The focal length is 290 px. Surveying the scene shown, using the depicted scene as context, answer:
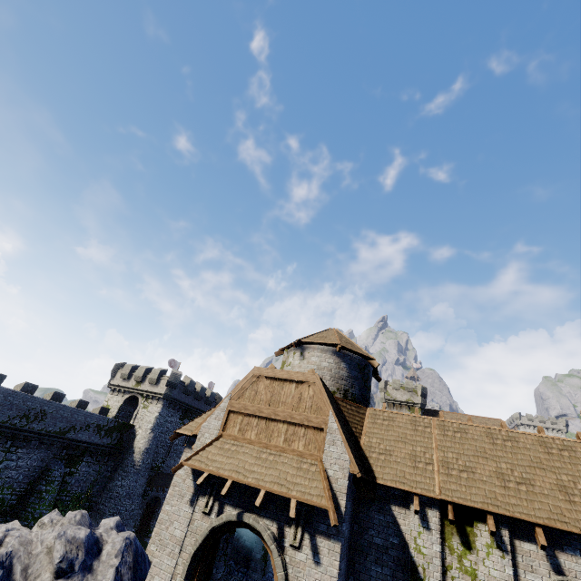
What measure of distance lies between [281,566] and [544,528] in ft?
28.6

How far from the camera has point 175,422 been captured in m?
36.7

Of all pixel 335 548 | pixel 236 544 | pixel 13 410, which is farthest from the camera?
pixel 13 410

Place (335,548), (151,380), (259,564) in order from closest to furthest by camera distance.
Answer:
(335,548)
(259,564)
(151,380)

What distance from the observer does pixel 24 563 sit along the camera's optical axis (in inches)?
364

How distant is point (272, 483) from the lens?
9750 mm

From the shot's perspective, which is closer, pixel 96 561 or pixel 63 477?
pixel 96 561

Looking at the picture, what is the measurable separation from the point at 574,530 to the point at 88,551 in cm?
1591

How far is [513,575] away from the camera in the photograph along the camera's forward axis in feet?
30.1

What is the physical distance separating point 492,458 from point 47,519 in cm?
1721

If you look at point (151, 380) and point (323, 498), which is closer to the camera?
point (323, 498)

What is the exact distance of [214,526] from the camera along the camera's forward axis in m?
9.96

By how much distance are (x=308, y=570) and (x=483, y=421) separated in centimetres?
5195

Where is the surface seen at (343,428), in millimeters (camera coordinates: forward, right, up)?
(11656, 2131, -5555)

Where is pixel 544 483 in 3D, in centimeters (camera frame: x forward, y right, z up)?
(1044, 912, -693)

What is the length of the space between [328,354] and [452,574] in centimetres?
931

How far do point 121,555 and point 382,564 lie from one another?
31.0 feet

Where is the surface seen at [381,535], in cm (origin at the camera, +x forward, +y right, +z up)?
(1085, 341, -914)

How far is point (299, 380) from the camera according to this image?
40.0 ft

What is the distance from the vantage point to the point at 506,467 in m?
11.1

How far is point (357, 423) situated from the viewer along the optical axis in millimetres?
13875

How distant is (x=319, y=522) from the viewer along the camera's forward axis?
363 inches

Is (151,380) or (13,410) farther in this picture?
(151,380)
